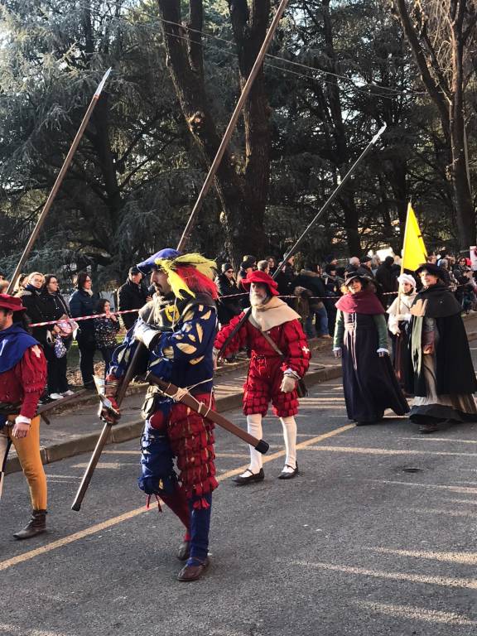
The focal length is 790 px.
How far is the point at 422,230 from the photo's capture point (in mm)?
30297

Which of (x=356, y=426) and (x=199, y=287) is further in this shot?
(x=356, y=426)

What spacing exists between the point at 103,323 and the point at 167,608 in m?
7.45

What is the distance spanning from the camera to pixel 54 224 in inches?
813

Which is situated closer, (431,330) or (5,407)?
(5,407)

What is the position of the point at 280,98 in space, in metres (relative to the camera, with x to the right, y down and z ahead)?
(1.30, -6.83, 24.62)

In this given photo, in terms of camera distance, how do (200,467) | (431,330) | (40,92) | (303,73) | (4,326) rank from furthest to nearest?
1. (303,73)
2. (40,92)
3. (431,330)
4. (4,326)
5. (200,467)

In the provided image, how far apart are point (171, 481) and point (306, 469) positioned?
8.26 ft

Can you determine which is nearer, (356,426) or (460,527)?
(460,527)

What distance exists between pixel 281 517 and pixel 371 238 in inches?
916

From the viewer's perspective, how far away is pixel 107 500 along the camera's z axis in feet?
21.2

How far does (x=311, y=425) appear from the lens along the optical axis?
9.20 metres

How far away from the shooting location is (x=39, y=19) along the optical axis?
752 inches

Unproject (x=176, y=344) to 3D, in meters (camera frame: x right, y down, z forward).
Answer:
(-0.36, 0.15, 4.57)

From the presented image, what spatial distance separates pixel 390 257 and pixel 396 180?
43.3ft

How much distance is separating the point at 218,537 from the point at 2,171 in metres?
15.7

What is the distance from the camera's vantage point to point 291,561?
15.5 feet

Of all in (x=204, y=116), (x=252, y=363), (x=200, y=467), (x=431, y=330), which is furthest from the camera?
(x=204, y=116)

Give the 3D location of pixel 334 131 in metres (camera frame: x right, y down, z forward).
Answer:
(3.18, -6.15, 26.03)

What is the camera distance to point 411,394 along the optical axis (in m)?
9.20

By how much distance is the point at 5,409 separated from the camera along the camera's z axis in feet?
18.0

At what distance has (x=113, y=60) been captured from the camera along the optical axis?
1944cm

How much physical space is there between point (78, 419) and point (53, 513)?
12.2 ft
